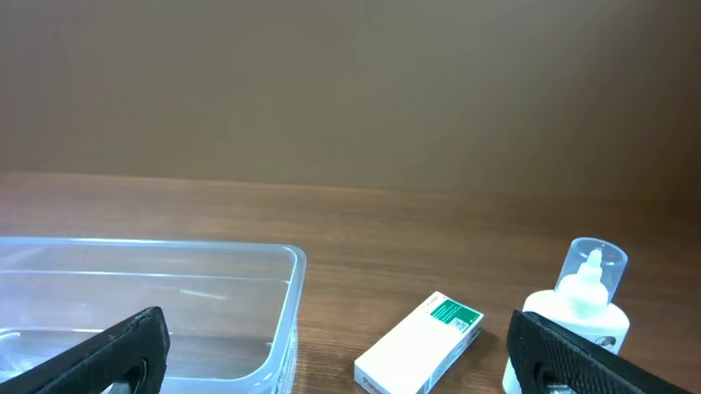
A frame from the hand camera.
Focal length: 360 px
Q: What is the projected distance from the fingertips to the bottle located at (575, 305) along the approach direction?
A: ~103 millimeters
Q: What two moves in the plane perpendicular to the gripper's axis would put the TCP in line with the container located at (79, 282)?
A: 246 millimeters left, 135 millimeters down
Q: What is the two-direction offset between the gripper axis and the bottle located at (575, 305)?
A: 144 millimeters right, 85 millimeters down
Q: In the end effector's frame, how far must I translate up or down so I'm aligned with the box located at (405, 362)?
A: 162 millimeters down
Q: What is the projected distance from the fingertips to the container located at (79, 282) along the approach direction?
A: ~186 millimeters
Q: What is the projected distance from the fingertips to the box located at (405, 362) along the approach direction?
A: ~125 millimeters
